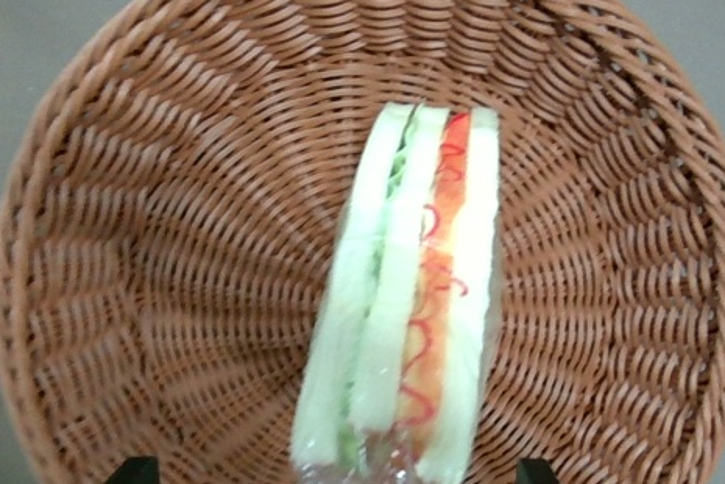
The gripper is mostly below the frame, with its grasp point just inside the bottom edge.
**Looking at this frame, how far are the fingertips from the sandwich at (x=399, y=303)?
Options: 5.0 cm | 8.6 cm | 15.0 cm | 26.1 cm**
5.0 cm

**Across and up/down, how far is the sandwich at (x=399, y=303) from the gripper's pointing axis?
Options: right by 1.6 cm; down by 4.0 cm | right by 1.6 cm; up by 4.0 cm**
right by 1.6 cm; up by 4.0 cm

